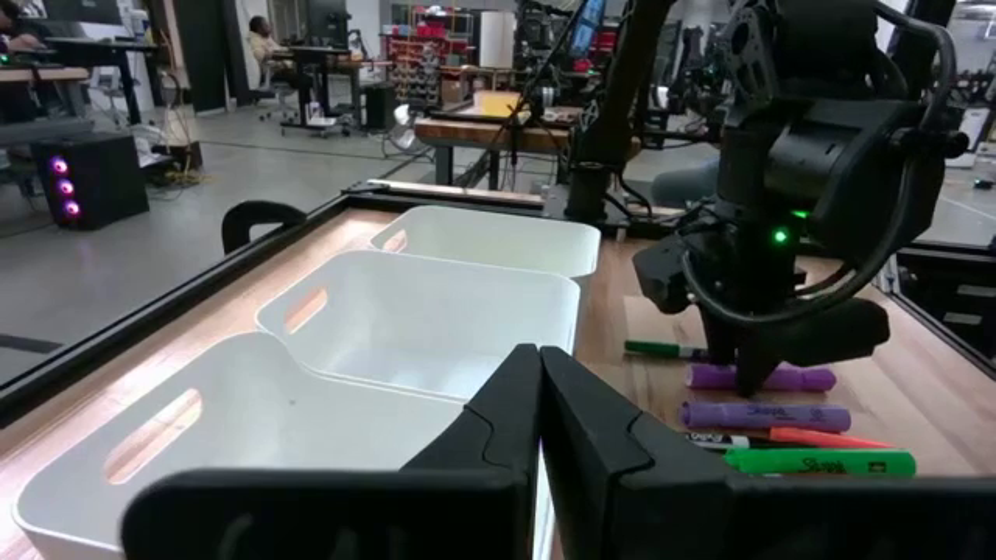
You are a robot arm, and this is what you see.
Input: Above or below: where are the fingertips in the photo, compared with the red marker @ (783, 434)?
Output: above
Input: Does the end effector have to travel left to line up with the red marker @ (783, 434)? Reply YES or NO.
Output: NO
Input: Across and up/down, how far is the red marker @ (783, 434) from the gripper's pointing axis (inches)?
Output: 7 in right, 6 in down
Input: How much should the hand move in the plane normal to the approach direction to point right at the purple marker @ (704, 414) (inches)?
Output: 5 in right, 6 in down
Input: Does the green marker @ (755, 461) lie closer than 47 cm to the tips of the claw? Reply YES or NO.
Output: YES
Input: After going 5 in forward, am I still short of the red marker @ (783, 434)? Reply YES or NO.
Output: YES
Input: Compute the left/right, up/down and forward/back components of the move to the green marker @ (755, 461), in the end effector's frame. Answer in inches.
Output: 6 in right, 6 in down, 6 in forward
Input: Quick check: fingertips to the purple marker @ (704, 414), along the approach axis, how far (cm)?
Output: 20 cm
